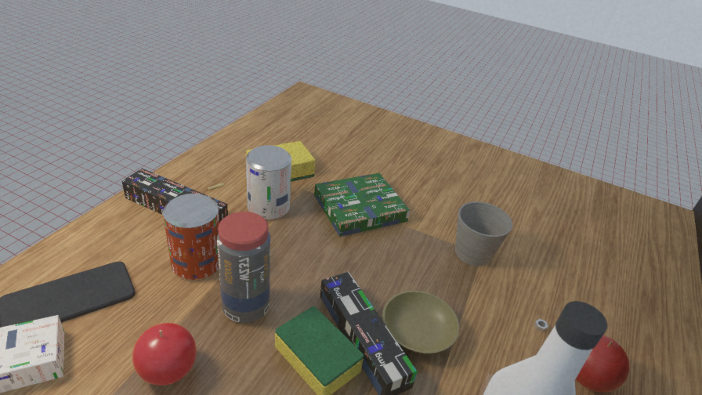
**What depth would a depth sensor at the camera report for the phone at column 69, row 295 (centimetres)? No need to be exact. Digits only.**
67

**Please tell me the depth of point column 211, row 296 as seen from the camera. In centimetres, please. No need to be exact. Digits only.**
71

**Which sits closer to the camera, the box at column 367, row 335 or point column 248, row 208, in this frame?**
box at column 367, row 335

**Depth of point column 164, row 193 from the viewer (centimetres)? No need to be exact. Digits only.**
82

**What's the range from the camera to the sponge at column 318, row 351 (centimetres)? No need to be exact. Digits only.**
61

